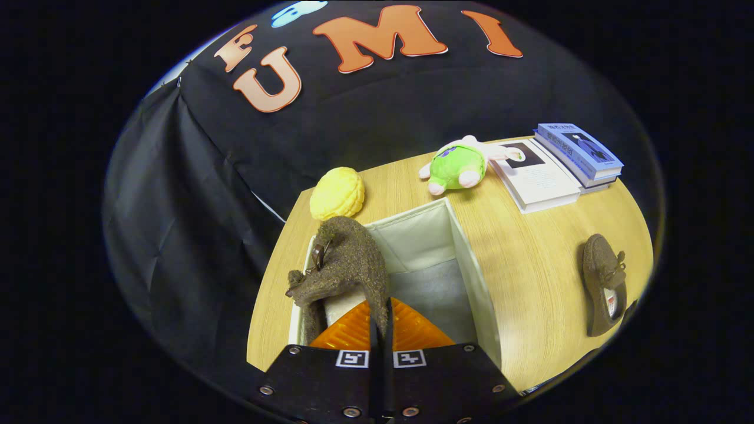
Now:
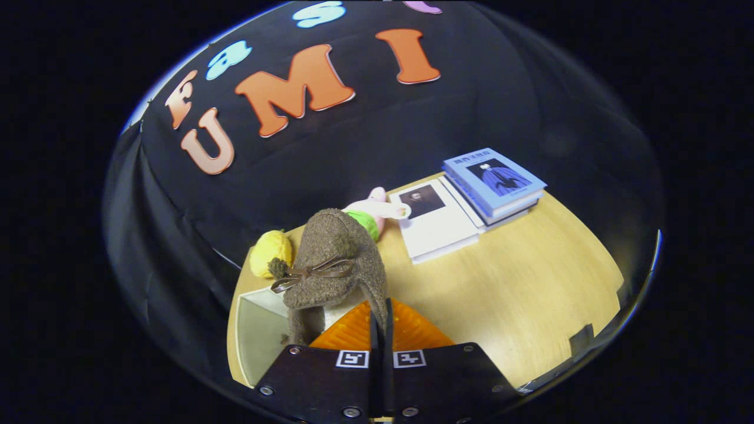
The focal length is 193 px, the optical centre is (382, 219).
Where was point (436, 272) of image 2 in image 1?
[544, 225]
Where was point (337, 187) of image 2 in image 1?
[413, 136]
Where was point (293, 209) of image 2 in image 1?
[361, 153]
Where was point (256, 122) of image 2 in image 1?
[336, 59]
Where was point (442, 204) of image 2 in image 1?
[540, 160]
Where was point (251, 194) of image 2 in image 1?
[315, 133]
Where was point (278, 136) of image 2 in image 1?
[359, 74]
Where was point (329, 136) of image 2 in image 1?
[419, 80]
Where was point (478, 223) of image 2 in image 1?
[576, 184]
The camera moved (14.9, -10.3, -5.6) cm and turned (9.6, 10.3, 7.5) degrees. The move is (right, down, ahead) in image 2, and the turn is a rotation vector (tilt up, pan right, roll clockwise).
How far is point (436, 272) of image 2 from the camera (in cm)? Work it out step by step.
Same point in image 1: (544, 225)
Lens distortion: too large to triangulate
Depth by eye ≈ 38.6 cm
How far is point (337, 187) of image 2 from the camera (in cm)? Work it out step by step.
Same point in image 1: (413, 136)
Lens distortion: too large to triangulate
Depth by eye ≈ 74.4 cm
